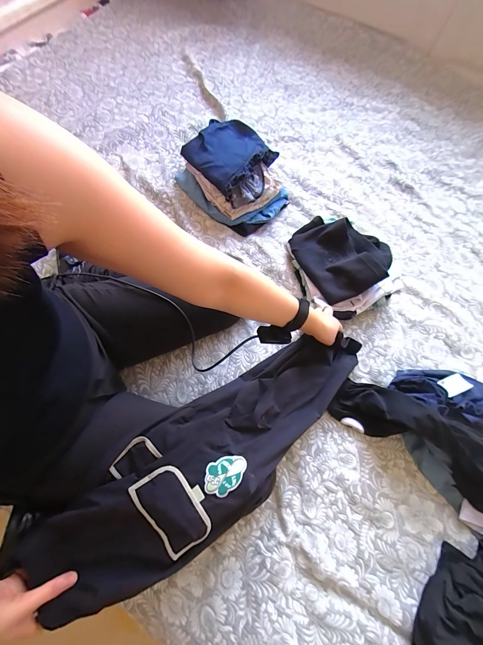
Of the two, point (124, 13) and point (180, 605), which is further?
point (124, 13)

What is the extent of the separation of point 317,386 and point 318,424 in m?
0.092

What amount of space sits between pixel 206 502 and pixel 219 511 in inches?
0.99

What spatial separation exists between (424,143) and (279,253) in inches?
25.29

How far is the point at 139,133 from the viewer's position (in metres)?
0.783

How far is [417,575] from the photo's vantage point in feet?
1.501

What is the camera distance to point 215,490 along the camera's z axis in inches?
14.85

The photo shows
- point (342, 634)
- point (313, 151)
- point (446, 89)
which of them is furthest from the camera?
point (446, 89)

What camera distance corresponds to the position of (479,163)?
0.798 meters

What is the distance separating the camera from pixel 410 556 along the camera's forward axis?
18.34 inches

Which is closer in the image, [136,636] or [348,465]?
[348,465]

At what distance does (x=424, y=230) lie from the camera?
27.86 inches

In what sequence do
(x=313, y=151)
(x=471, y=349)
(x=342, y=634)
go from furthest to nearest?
(x=313, y=151), (x=471, y=349), (x=342, y=634)

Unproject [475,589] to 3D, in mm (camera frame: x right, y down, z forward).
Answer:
(383, 436, 417)

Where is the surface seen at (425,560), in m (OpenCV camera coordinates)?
(0.335, 0.433, 0.464)

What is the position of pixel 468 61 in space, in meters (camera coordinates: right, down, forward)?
(0.719, -0.826, 0.806)

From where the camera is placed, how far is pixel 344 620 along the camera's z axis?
1.408 feet

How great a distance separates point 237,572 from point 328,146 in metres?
1.093

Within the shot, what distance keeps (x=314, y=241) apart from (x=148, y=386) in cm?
52.7

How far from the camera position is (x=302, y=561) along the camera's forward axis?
0.461 meters

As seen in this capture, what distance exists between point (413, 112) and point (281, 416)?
1.079 m

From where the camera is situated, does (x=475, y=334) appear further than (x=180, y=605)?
Yes

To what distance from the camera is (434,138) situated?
821 mm
